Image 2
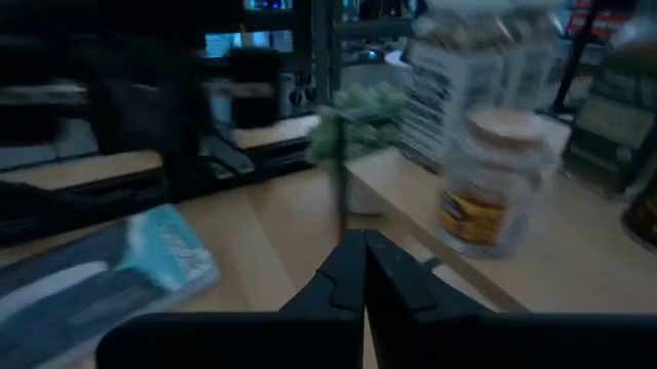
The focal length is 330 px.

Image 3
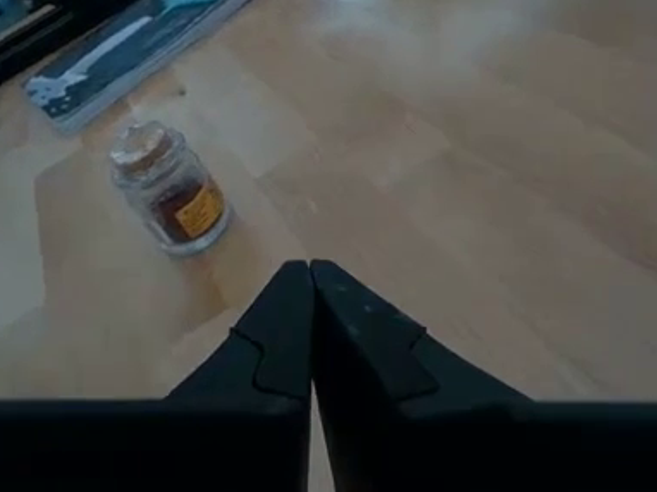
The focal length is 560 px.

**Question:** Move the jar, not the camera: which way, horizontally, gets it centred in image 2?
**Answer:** Left.

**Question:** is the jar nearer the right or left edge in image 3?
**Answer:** Left.

